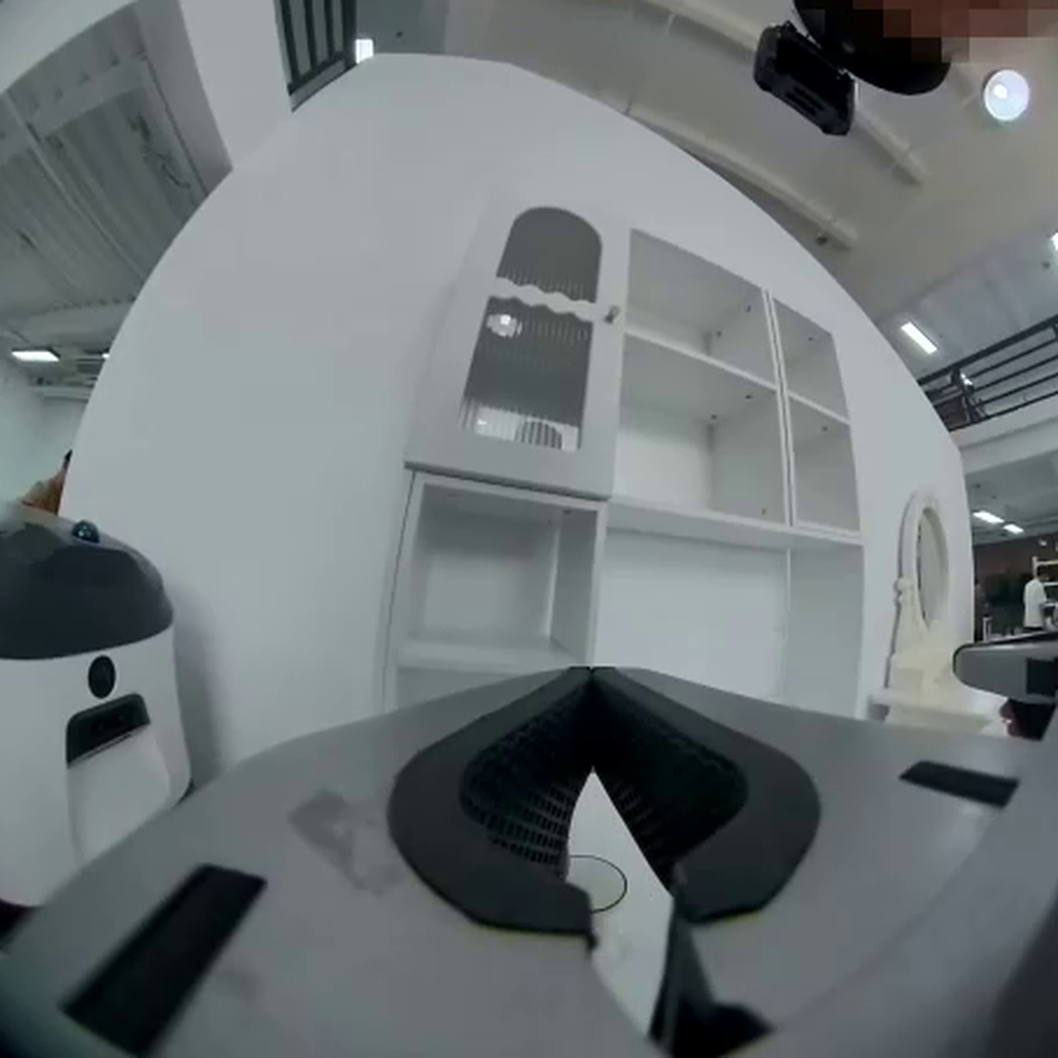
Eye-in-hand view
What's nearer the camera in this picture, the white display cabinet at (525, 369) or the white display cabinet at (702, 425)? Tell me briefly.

Looks like the white display cabinet at (525, 369).

